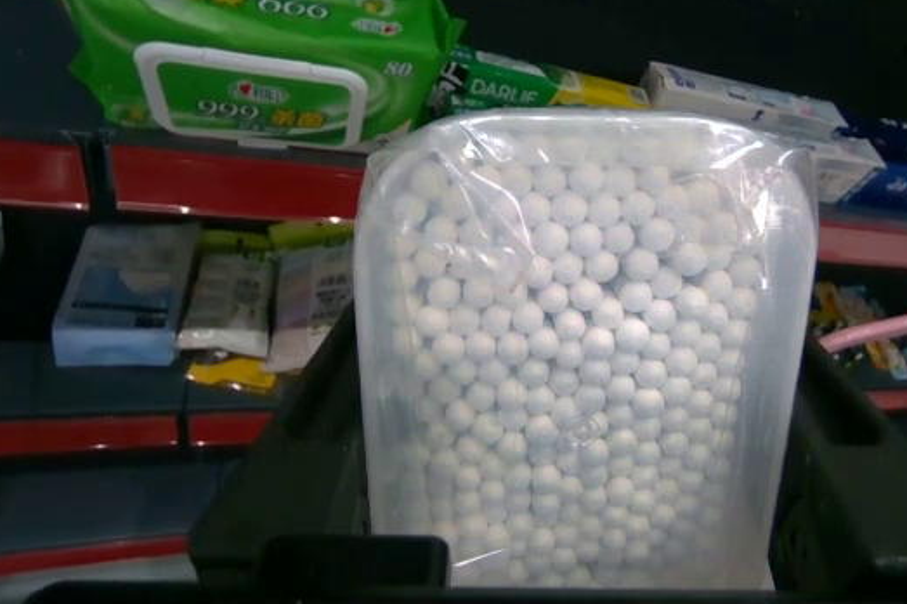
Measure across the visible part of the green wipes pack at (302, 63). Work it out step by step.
Physical span ~ 22.0 cm
Endpoints: (73, 63), (444, 63)
Span in the image = 444 - 73 = 371 px
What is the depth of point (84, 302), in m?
0.642
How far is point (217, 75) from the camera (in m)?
0.302
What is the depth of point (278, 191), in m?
0.375
